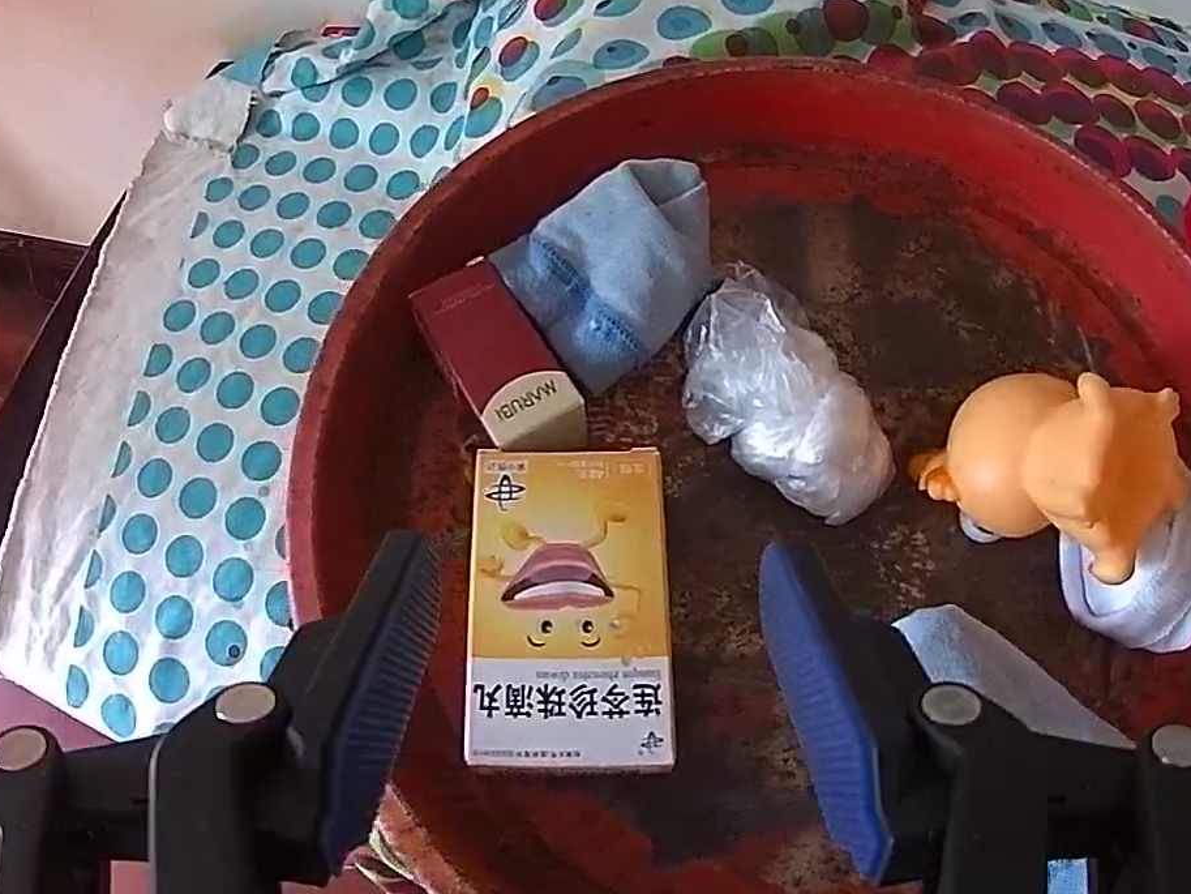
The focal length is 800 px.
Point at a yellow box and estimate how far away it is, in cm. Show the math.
Pixel: (569, 678)
Edge pixels: (470, 610), (667, 610)
Size in pixels = 667 - 470 = 197 px
True size ≈ 4.9 cm
Depth = focal length · true size / size in pixels = 800 · 4.9 / 197 = 19.9 cm
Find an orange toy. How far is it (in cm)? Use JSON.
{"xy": [1083, 454], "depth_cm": 16.8}
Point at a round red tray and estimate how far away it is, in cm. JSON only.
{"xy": [946, 242], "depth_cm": 28.9}
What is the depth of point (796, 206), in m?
0.300
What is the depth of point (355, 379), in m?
0.227
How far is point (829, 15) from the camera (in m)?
0.335
